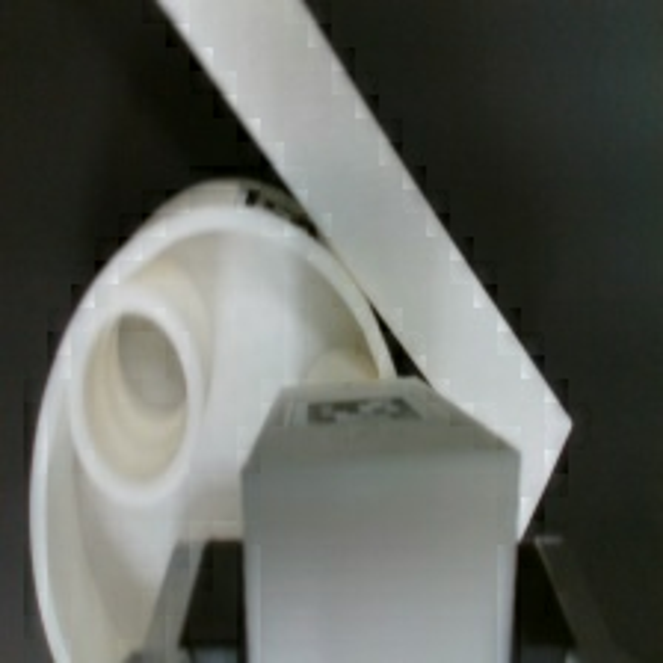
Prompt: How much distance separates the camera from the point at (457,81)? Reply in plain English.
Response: The depth of the point at (457,81) is 14.9 cm.

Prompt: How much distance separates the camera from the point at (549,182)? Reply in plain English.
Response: The depth of the point at (549,182) is 16.0 cm.

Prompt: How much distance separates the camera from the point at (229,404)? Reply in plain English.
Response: The depth of the point at (229,404) is 14.6 cm.

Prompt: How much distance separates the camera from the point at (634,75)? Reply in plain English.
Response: The depth of the point at (634,75) is 15.8 cm.

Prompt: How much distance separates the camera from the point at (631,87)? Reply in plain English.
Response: The depth of the point at (631,87) is 15.9 cm.

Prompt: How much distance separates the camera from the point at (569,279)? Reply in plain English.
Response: The depth of the point at (569,279) is 16.7 cm.

